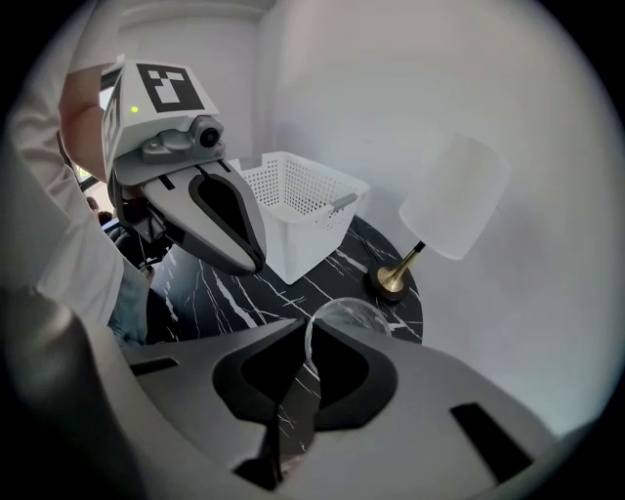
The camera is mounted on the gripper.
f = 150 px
**Who is nearer to the camera, the spot at pixel (401, 229) or the spot at pixel (256, 275)?**
the spot at pixel (256, 275)

**Who is nearer to the camera, the spot at pixel (184, 272) or the spot at pixel (375, 169)?**
the spot at pixel (184, 272)

**Who is nearer to the camera, the spot at pixel (291, 299) or the spot at pixel (267, 220)?**
the spot at pixel (267, 220)

**How much is the distance from the spot at pixel (291, 299) to the spot at pixel (324, 121)? Roughly is fine.**
about 716mm

**Quick one: depth of the spot at pixel (324, 121)? Roughly is fine.**
about 531mm

**Calculate the distance from the spot at pixel (267, 220) to the spot at pixel (256, 275). Roughly is fine.**
about 196mm

